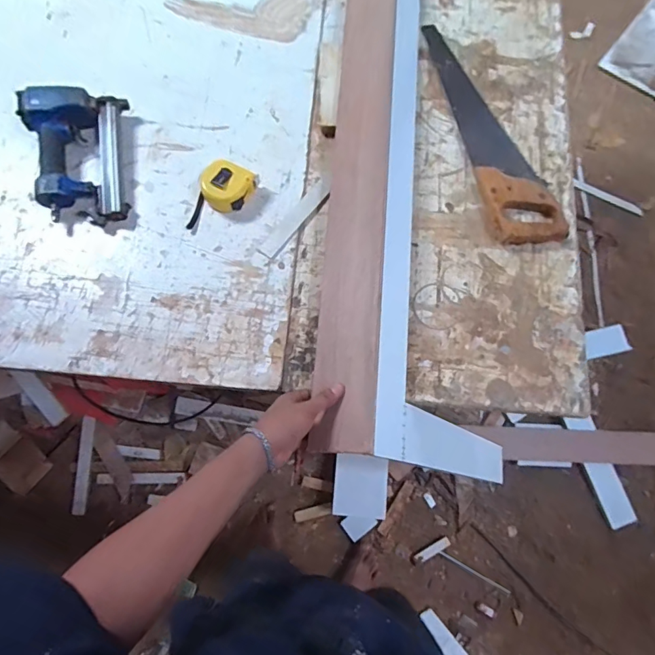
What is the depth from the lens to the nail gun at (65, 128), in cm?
72.2
